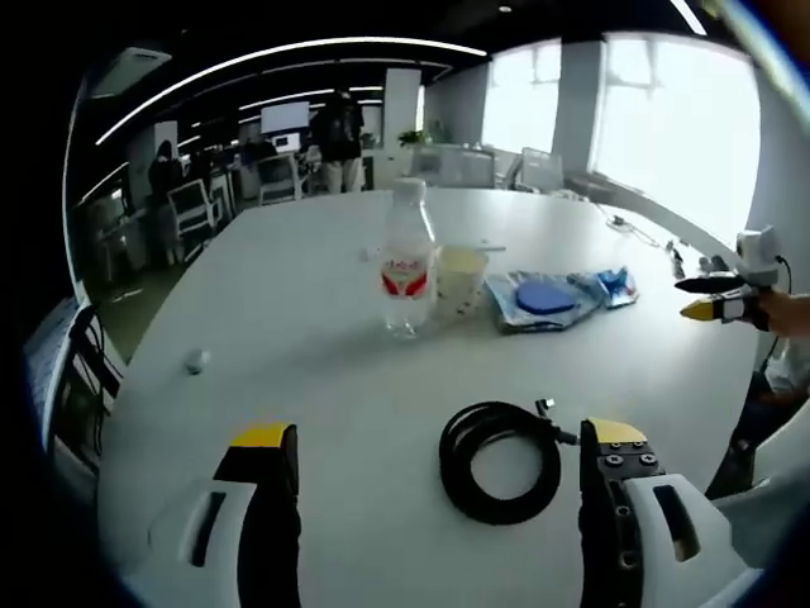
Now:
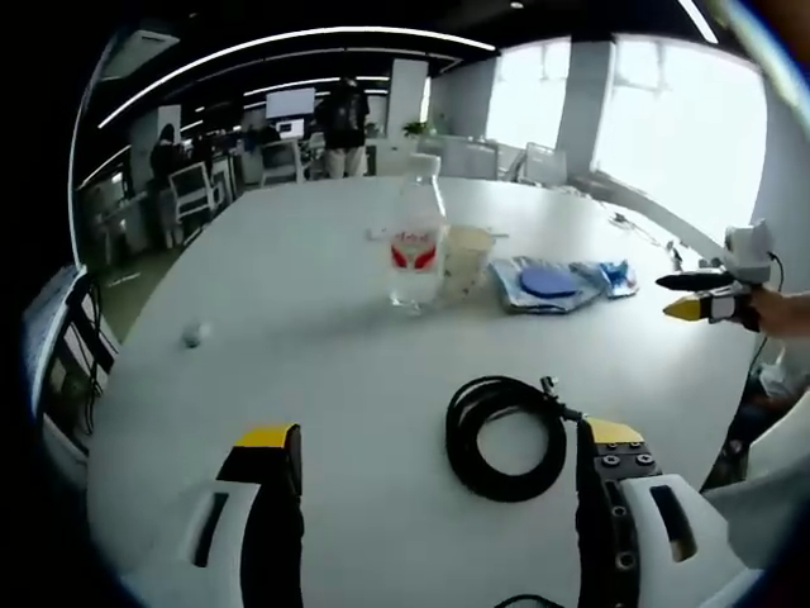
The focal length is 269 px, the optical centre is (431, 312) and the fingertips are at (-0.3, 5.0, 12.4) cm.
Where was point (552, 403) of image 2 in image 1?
[547, 426]
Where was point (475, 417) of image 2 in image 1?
[470, 442]
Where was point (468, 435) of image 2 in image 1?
[463, 460]
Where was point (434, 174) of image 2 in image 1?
[422, 199]
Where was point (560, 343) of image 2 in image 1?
[557, 361]
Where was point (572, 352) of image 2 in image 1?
[570, 368]
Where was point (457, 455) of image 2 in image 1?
[451, 480]
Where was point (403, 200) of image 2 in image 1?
[391, 228]
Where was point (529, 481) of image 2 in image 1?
[523, 504]
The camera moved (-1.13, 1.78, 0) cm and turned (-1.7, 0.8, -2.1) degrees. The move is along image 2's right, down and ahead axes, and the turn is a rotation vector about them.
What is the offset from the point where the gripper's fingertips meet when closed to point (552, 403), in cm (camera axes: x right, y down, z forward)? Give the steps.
Match in image 1: (547, 426)
Lens distortion: too large to triangulate
Depth ≈ 21.5 cm
Right of the camera ≈ 10.8 cm
Down from the camera ≈ 8.2 cm
Offset = (right, down, depth) - fingertips = (10.8, 8.2, 21.5) - (-0.3, 5.0, 12.4) = (11.1, 3.2, 9.1) cm
Is that point where the fingertips would close? no
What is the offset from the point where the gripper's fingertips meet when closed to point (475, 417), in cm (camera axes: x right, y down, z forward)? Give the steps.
Match in image 1: (470, 442)
Lens distortion: too large to triangulate
Depth ≈ 21.0 cm
Right of the camera ≈ 3.6 cm
Down from the camera ≈ 8.7 cm
Offset = (right, down, depth) - fingertips = (3.6, 8.7, 21.0) - (-0.3, 5.0, 12.4) = (3.9, 3.7, 8.6) cm
Is that point where the fingertips would close? no
